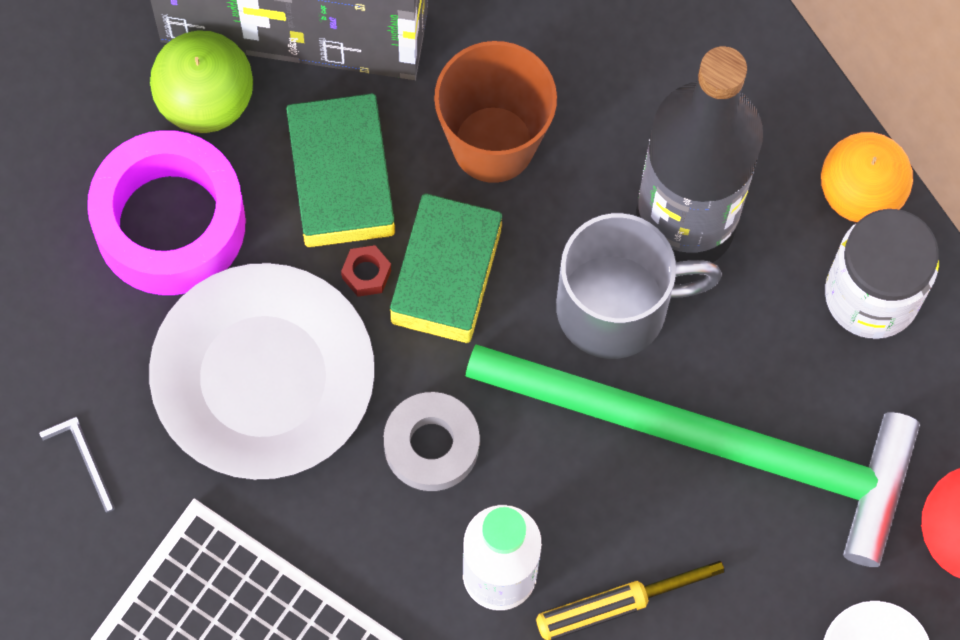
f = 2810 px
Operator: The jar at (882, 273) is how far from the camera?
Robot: 1.99 meters.
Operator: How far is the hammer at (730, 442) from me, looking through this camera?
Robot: 2.03 meters.
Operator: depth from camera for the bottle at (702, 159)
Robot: 1.90 meters.
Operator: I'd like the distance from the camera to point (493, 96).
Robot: 2.11 meters.
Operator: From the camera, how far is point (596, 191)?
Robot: 2.11 meters.
